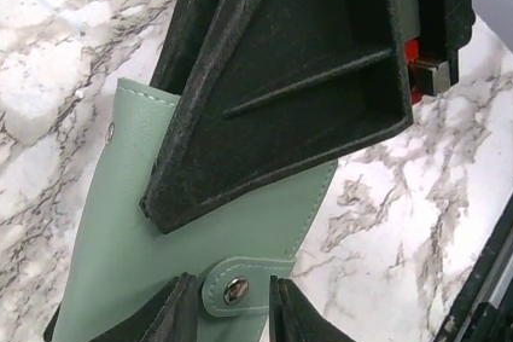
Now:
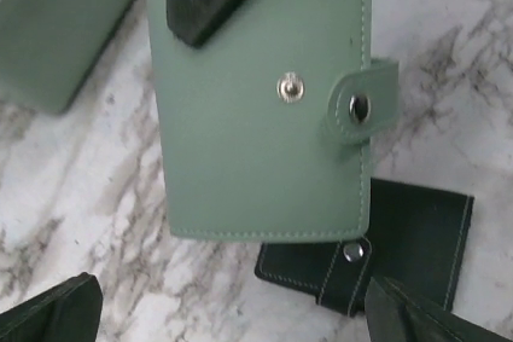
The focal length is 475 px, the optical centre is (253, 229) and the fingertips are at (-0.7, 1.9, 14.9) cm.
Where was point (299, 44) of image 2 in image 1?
[244, 246]
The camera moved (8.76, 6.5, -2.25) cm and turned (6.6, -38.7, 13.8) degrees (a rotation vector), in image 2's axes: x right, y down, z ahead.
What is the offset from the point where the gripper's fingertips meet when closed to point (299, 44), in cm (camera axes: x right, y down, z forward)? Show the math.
Match in image 1: (244, 246)
Lens distortion: small
Corrected for the turn = (244, 246) rotated by (-6.6, 38.7, -13.8) degrees = (632, 270)
Disparity in x = 632 - 299 = 333 px
Pixels from centre = 632 - 253 = 379 px
Depth = (focal length · move right - pixels from centre · move ahead) / disparity = (475 · 8.76 - 379 · (-2.25)) / 333 = (4161 - (-852.75)) / 333 = 5013.75 / 333 = 15.1 cm
Right of the camera = (x - centre x) · depth / focal length = (299 - 253) · 15.1 / 475 = 1.5 cm
Down from the camera = (y - centre y) · depth / focal length = (44 - 229) · 15.1 / 475 = -5.9 cm
From the fingertips = (right, down, depth) - fingertips = (1.5, -5.9, 15.1) - (-0.7, 1.9, 14.9) = (2.2, -7.8, 0.2) cm
Would the fingertips close on that exact spot? no
